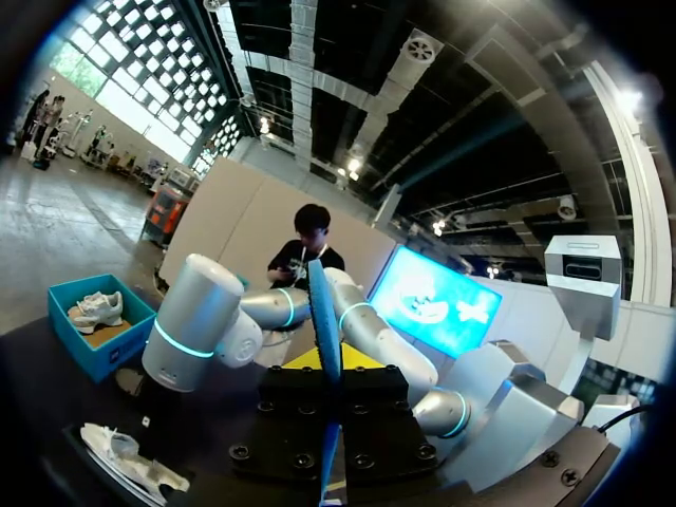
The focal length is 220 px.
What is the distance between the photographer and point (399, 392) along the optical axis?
75 mm

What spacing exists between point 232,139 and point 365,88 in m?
5.802

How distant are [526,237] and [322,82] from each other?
6.284 metres

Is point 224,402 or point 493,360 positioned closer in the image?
point 493,360

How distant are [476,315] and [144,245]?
4.755 meters

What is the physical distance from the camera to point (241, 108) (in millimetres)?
6117

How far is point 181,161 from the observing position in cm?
543.9

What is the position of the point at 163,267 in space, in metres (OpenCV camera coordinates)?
(-2.196, 0.115, 2.211)

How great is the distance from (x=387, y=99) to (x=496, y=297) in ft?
12.120

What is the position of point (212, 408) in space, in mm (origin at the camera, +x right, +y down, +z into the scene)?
(-415, 502, 540)

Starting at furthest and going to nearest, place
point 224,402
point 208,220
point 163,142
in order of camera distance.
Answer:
point 163,142
point 208,220
point 224,402

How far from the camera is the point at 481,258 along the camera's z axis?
6.426m

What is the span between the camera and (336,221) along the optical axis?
7.094 ft

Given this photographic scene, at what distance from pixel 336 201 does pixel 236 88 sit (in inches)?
207.99

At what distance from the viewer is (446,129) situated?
354.1cm

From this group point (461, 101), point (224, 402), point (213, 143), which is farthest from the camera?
point (213, 143)

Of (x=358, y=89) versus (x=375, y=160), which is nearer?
(x=358, y=89)

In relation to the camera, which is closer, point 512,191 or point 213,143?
point 512,191

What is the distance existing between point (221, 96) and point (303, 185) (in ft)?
15.048

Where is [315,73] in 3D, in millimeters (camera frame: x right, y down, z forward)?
(-419, -3673, 3290)

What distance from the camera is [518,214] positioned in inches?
160.25

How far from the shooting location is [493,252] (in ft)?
18.443

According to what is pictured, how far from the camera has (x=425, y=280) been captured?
5.818ft
